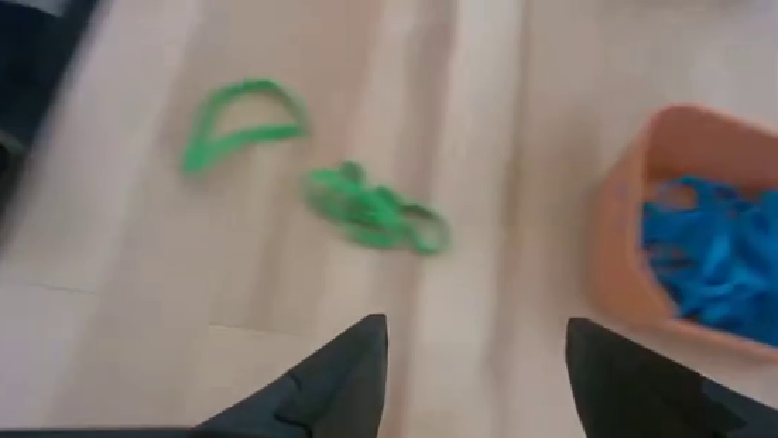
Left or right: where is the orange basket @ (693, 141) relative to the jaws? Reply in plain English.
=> For alignment with the orange basket @ (693, 141), the direction of travel is right.
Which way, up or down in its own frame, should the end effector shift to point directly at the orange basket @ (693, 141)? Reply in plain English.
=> In the gripper's own frame, the vertical direction toward the orange basket @ (693, 141) is up.
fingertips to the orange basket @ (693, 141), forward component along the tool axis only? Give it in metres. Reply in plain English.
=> Depth-wise, along the approach, the orange basket @ (693, 141) lies in front of the fingers by 0.141 m.
